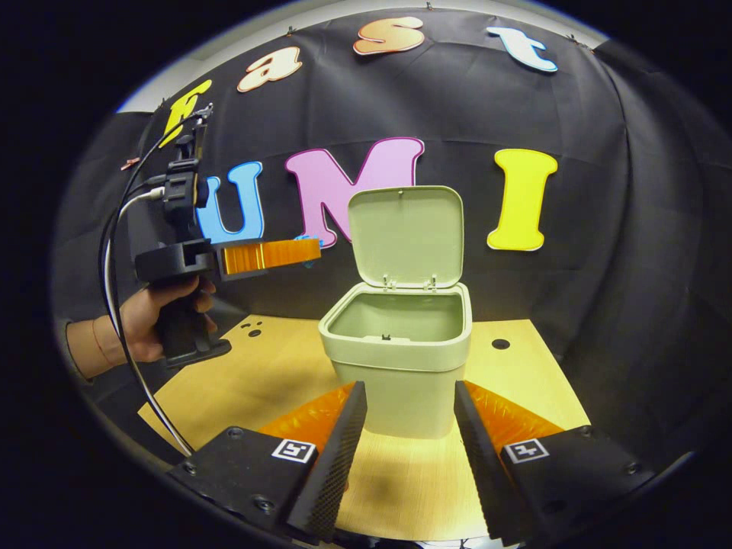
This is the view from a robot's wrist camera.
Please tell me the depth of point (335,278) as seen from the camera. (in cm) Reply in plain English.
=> The depth of point (335,278) is 72 centimetres.
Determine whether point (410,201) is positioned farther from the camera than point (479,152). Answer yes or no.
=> No.
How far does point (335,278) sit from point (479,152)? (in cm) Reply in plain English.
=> Going straight from point (479,152) to point (335,278) covers 54 centimetres.
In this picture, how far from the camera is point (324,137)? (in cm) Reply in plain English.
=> Measured from the camera, point (324,137) is 52 centimetres away.
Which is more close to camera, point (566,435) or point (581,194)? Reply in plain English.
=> Of point (566,435) and point (581,194), the shallower in depth is point (566,435).
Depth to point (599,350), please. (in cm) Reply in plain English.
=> From the viewpoint of this photo, point (599,350) is 44 centimetres away.
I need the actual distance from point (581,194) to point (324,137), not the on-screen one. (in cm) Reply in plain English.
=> The Euclidean distance from point (581,194) to point (324,137) measures 66 centimetres.
